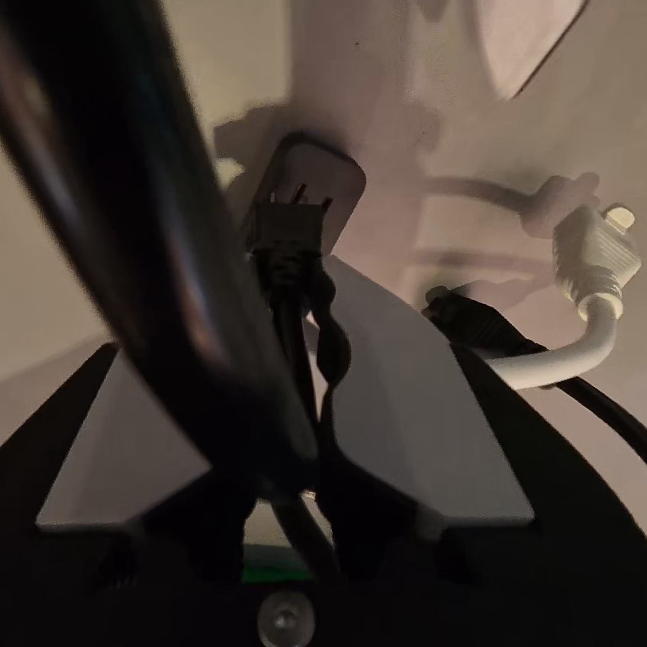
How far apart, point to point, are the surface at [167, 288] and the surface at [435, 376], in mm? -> Around 58 mm, point to point.
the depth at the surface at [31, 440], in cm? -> I'd estimate 7.4 cm.
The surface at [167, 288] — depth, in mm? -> Depth: 46 mm.
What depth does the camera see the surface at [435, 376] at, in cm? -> Maybe 9.0 cm.
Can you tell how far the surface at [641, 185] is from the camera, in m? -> Around 0.243 m.
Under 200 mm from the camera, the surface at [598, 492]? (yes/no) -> Yes.
